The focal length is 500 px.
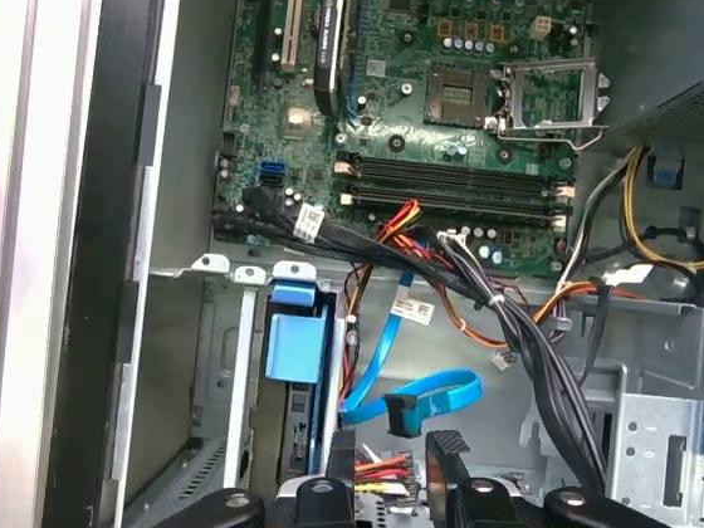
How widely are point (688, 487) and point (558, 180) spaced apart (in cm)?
20.2

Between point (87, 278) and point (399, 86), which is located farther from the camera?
point (399, 86)

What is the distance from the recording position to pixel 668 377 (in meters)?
0.220

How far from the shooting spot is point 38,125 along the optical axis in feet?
1.197

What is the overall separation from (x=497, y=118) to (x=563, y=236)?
0.094 m

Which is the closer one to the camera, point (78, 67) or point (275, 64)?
point (275, 64)

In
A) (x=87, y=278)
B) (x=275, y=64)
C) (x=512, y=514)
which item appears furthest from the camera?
(x=275, y=64)

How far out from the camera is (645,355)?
239 millimetres

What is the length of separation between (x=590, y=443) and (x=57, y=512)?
22.8 centimetres

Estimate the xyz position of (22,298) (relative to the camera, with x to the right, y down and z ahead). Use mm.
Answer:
(-239, 25, 363)

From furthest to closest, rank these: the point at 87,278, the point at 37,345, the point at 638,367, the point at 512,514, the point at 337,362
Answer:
1. the point at 37,345
2. the point at 638,367
3. the point at 337,362
4. the point at 87,278
5. the point at 512,514

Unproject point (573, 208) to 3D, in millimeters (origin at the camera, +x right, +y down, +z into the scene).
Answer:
(157, -40, 349)

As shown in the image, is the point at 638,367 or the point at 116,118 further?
the point at 638,367

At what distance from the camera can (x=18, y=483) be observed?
14.25 inches

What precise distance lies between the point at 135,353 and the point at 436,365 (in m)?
0.223

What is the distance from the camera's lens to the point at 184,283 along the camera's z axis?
31.1cm

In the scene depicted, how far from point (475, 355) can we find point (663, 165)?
19.1 centimetres

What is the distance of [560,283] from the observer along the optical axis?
32.7 cm

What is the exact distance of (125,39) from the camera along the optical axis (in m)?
0.187

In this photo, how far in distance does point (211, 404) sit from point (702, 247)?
0.367 meters

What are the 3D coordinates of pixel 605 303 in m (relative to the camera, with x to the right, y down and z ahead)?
(0.137, 0.021, 0.267)

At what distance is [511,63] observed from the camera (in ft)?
1.118

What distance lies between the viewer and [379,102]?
34.5 cm
